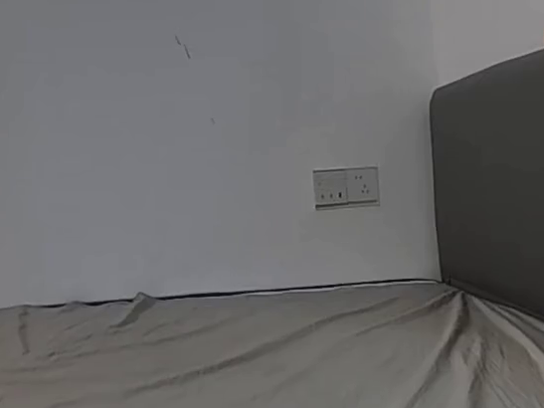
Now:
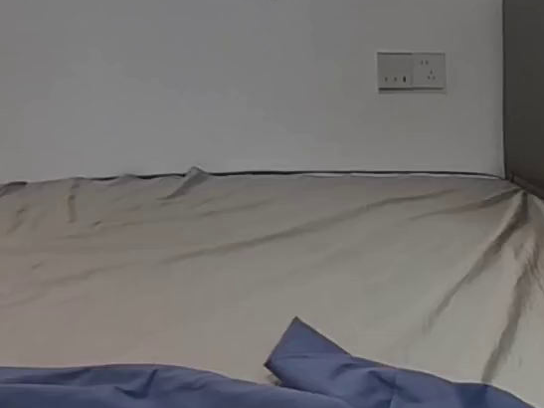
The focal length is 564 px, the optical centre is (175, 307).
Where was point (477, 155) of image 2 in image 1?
[413, 261]
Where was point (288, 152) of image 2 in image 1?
[232, 273]
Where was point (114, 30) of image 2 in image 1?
[59, 158]
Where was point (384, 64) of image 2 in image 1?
[320, 181]
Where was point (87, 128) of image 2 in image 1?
[33, 256]
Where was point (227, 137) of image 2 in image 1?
[171, 262]
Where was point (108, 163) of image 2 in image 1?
[55, 290]
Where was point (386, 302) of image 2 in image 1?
out of view
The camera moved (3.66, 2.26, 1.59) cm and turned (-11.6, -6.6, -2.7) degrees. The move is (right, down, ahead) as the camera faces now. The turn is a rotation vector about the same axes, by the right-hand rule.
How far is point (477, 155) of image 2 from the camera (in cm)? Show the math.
Match in image 1: (413, 261)
Lens distortion: too large to triangulate
Estimated depth ≈ 129.2 cm
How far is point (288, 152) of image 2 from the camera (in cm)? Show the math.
Match in image 1: (232, 273)
Lens distortion: too large to triangulate
Estimated depth ≈ 138.1 cm
